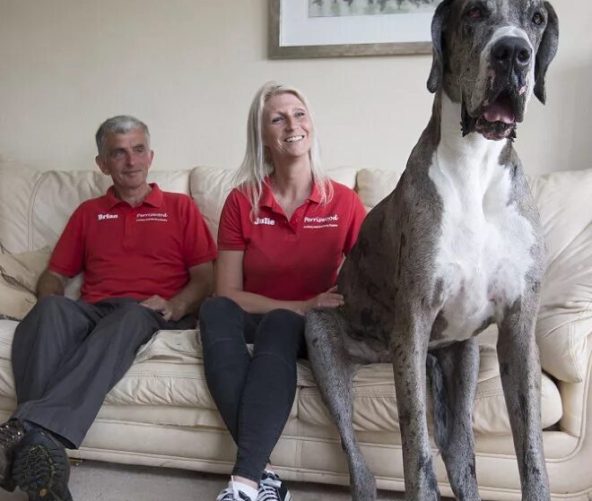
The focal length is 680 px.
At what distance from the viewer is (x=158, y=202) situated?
2.39m

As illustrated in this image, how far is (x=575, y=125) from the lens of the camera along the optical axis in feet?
8.61

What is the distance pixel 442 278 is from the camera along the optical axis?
4.53 feet

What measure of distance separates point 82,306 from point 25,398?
334mm

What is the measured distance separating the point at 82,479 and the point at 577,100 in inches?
86.0

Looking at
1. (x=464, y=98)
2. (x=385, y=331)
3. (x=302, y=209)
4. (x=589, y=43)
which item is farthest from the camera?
(x=589, y=43)

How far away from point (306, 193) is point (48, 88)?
163cm

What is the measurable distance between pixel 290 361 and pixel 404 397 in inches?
16.1

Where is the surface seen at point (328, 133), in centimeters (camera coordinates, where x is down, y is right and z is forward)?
(-49, 14, 283)

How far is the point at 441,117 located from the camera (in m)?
1.40

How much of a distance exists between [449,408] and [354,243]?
50 cm

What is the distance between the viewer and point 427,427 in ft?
4.89

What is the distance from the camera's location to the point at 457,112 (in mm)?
1340

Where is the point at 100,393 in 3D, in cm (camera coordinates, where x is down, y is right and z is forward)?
(38, -52, 177)

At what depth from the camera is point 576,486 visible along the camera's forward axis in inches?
65.9

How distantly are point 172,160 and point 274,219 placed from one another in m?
1.07

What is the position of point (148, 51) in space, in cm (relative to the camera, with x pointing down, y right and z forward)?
(-87, -65, 299)

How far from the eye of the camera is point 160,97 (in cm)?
298

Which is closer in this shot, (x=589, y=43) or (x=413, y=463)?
(x=413, y=463)

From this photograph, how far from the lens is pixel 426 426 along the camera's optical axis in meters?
1.41

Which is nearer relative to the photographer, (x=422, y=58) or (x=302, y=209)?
(x=302, y=209)

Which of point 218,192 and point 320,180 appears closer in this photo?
point 320,180

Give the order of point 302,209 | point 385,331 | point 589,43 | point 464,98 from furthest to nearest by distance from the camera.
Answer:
1. point 589,43
2. point 302,209
3. point 385,331
4. point 464,98
